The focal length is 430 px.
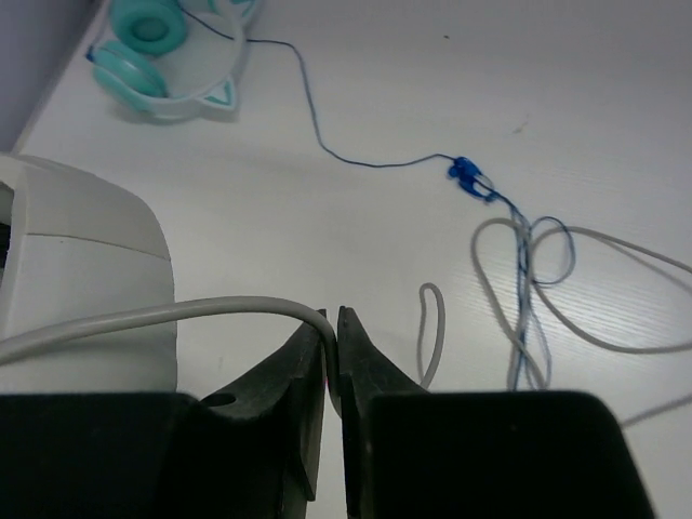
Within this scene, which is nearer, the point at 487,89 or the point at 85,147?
the point at 487,89

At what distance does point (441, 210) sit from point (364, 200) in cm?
8.0

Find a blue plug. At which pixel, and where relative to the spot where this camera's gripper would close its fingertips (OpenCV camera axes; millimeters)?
[467, 173], offset (121, -106, 266)

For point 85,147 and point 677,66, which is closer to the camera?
point 677,66

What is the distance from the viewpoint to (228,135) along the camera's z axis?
20.25 inches

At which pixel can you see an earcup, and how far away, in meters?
(132, 74), 0.501 meters

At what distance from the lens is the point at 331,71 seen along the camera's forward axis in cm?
50.5

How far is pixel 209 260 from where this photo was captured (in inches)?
18.53

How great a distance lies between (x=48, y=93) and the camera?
625 millimetres

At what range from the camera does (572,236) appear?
0.386 meters

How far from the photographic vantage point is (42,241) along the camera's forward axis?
10.3 centimetres

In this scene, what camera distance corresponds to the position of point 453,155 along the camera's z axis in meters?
0.437

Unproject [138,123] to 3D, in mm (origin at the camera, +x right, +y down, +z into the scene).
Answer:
(-274, -182, 555)

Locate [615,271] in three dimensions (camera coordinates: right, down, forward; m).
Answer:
(0.233, 0.008, 0.368)

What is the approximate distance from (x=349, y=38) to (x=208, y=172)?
9.25 inches

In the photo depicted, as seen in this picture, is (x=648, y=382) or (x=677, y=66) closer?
(x=648, y=382)

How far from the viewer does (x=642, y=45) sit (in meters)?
0.421

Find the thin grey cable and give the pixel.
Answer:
(162,315)

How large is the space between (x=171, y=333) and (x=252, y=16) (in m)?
0.573

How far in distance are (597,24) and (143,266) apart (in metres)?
0.517
